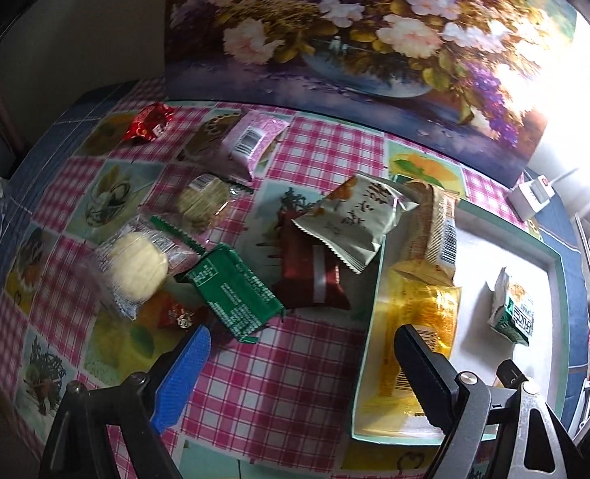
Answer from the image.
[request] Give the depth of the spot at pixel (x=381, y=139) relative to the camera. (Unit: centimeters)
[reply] 30 centimeters
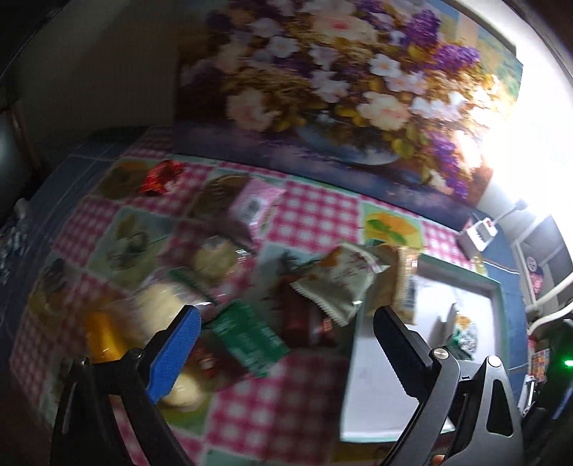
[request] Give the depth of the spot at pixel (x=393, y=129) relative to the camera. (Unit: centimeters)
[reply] 27 centimeters
